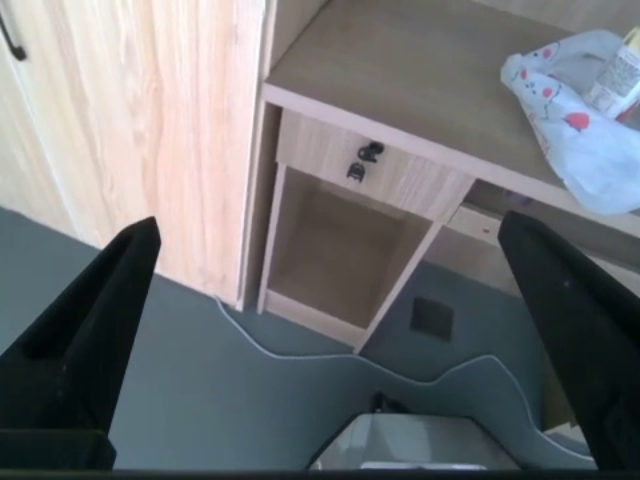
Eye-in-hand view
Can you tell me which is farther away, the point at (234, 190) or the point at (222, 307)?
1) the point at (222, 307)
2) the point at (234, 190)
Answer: 1)
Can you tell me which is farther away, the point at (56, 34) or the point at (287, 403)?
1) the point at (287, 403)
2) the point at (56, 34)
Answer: 1)
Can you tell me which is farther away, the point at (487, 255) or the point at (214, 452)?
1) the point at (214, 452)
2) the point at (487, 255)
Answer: 2)
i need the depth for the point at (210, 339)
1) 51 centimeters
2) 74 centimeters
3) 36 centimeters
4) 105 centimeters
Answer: 4)
